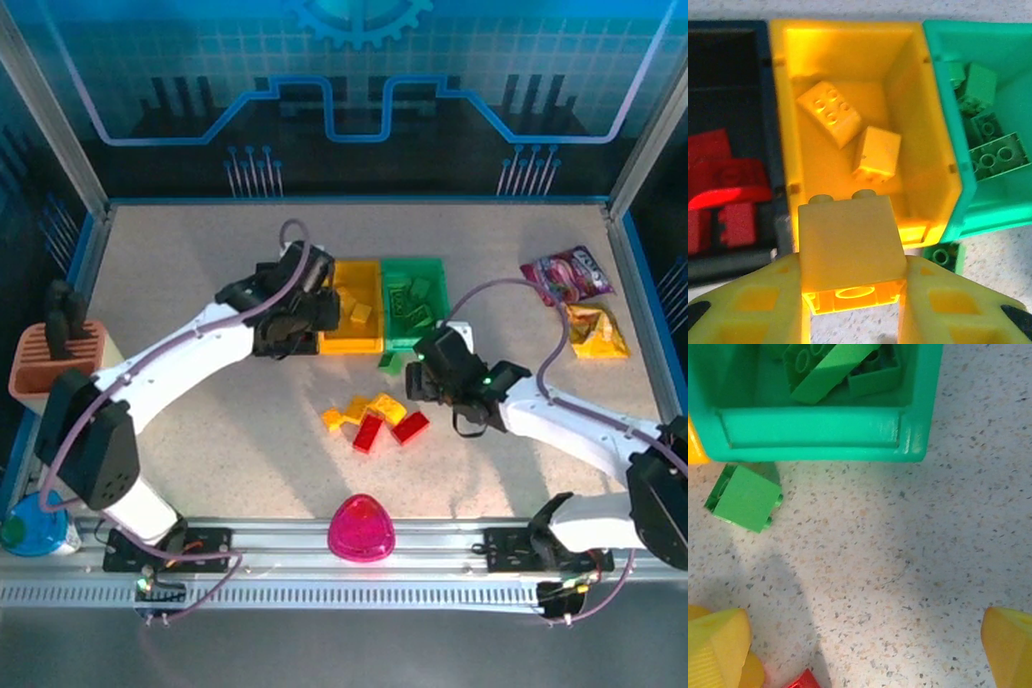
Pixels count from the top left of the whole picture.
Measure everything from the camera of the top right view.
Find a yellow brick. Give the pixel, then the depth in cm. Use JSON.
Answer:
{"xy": [846, 244], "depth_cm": 8.6}

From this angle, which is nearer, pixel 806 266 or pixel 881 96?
pixel 806 266

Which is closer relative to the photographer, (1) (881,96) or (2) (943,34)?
(2) (943,34)

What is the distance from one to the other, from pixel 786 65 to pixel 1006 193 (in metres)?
0.255

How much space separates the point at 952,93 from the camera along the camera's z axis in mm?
217

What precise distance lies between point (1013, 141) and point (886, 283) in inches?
8.81

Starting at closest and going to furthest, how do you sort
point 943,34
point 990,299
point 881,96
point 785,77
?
point 990,299 < point 785,77 < point 943,34 < point 881,96

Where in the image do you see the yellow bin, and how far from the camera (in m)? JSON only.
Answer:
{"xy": [842, 44], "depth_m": 0.221}

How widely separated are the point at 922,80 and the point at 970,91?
3.38 inches

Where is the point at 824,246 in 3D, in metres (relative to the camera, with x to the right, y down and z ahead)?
(-0.011, 0.023, 0.086)

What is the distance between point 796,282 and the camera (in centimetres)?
7.6

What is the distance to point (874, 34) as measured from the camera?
21.7cm

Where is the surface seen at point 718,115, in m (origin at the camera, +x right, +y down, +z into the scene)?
(-0.128, -0.051, 0.246)

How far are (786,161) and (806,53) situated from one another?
0.101 m

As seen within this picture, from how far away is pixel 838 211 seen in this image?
3.67 inches

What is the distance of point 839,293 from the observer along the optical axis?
9.1cm

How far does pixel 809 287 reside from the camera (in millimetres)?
79

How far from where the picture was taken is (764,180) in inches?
8.65

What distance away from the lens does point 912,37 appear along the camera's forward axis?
0.223 meters
